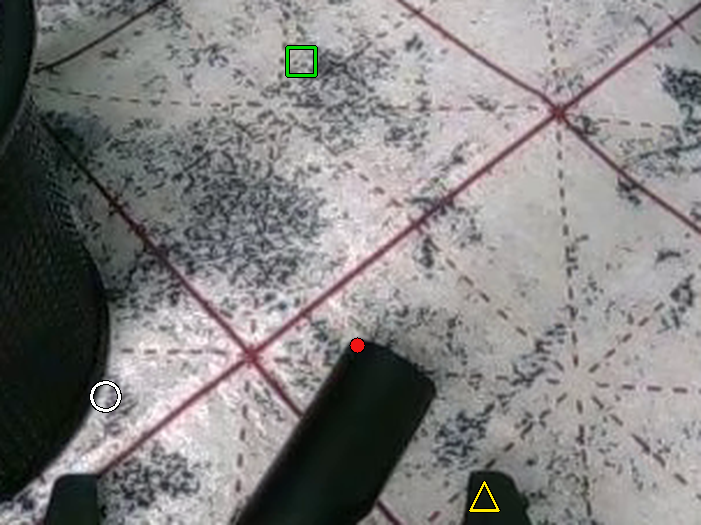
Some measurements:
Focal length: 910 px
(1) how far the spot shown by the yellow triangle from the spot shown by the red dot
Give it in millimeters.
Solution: About 37 mm
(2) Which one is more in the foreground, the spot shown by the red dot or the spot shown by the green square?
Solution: The spot shown by the red dot
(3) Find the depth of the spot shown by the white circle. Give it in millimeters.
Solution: About 191 mm
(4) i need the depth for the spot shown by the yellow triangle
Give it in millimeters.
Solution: About 172 mm
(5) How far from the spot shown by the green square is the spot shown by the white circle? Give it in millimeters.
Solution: About 103 mm
